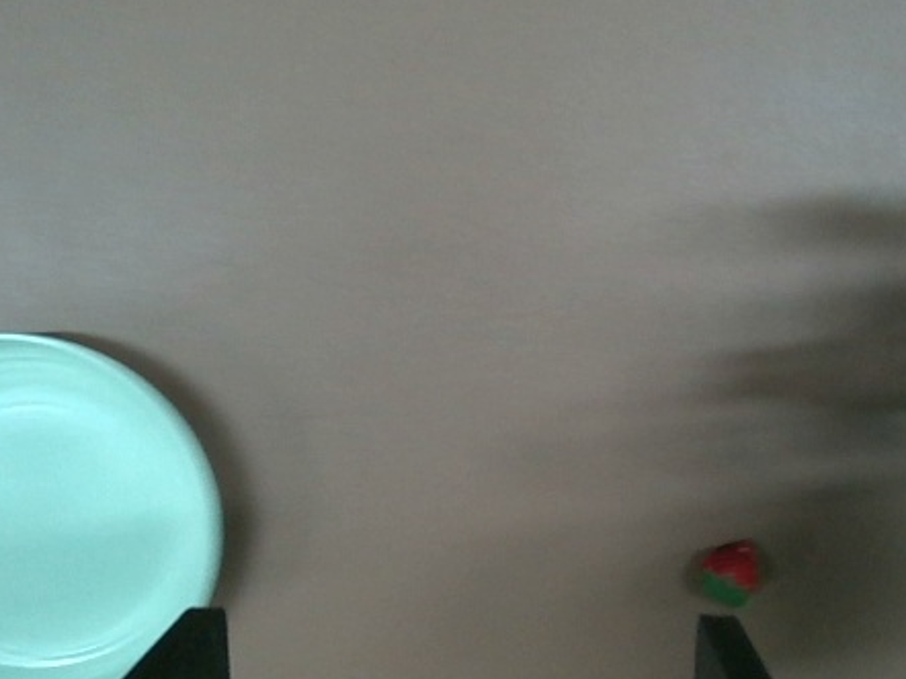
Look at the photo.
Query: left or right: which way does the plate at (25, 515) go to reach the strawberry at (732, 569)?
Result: right
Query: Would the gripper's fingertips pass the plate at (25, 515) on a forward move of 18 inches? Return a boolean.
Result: true
